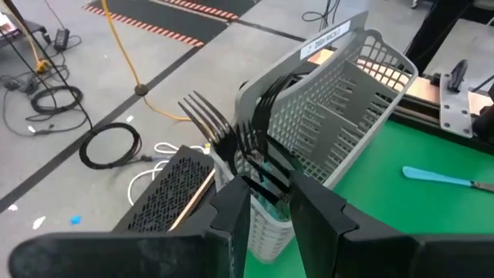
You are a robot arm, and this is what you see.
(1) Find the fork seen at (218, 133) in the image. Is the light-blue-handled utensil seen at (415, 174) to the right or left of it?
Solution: right
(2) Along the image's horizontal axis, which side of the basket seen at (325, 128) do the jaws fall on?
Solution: left
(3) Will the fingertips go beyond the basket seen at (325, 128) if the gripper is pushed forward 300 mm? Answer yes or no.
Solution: yes
